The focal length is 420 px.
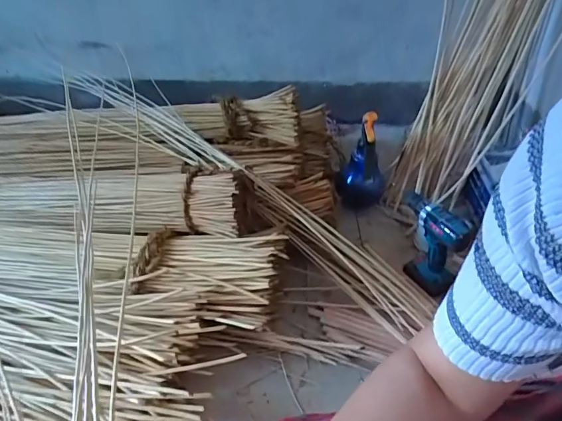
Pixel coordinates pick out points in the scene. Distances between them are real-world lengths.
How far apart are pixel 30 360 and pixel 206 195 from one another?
0.447 m

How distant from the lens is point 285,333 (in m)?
0.934

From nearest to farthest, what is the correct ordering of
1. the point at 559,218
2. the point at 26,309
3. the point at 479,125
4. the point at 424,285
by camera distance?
the point at 559,218
the point at 26,309
the point at 424,285
the point at 479,125

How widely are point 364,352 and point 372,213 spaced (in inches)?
18.98

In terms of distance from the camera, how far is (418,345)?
0.403m

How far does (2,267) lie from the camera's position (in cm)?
91.6

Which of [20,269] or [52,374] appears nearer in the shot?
[52,374]

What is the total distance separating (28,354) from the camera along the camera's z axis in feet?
2.558

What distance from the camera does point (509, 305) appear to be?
294mm

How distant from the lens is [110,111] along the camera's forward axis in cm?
114.5

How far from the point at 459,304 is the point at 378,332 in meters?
0.597

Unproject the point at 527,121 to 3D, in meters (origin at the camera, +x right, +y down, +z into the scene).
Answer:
(0.742, -0.267, 1.275)

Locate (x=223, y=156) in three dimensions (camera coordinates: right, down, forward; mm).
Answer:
(-148, -140, 1094)

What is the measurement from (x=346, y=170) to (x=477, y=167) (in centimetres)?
36.0

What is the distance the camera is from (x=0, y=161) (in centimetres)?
111.9

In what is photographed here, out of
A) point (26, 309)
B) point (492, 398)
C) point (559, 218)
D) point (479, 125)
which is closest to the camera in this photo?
point (559, 218)

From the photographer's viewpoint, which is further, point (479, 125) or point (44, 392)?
point (479, 125)

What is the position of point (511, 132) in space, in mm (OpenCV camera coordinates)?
(689, -234, 1269)

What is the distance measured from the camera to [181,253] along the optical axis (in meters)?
0.898

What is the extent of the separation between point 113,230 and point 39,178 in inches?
11.30

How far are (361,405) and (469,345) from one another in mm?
108

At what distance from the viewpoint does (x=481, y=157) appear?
3.755 feet

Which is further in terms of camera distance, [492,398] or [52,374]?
[52,374]
